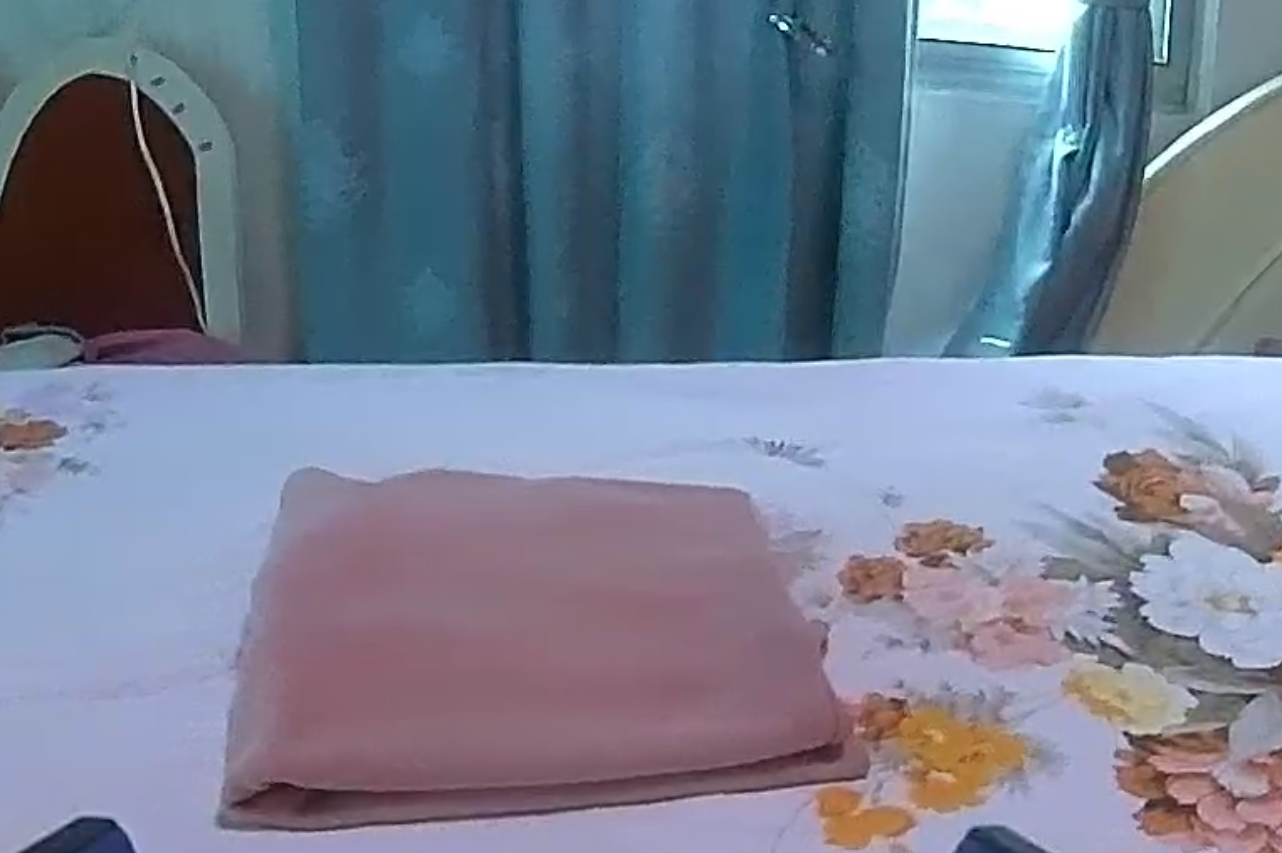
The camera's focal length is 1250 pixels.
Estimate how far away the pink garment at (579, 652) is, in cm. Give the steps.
Real span ≈ 24.0 cm
Edges: (244, 649), (820, 655)
Span in the image = √((820 - 244)² + (655 - 649)²) = 576 px
Depth = focal length · real span / span in the image = 1250 · 24.0 / 576 = 52.1 cm
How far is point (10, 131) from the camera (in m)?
1.66
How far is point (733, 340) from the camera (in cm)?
173.7
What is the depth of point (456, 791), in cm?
45.9
